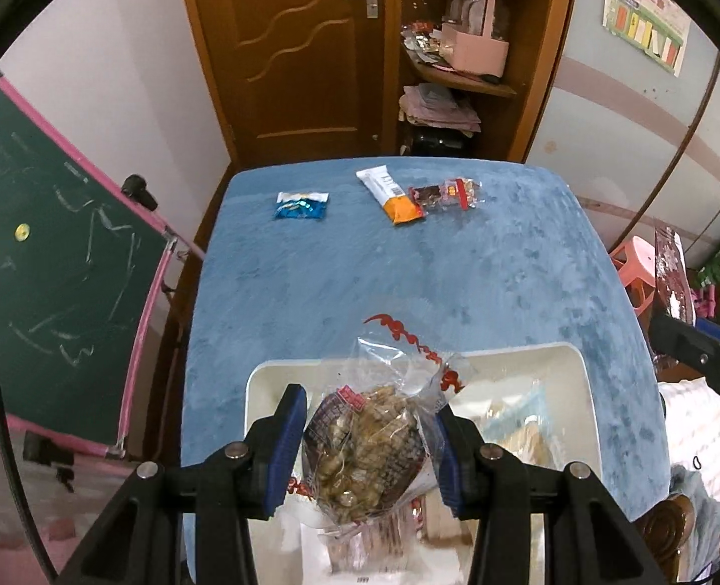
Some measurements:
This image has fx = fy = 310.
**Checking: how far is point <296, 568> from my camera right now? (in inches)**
roughly 8.4 in

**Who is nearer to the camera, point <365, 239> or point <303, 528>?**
point <303, 528>

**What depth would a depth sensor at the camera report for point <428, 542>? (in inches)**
roughly 8.5 in

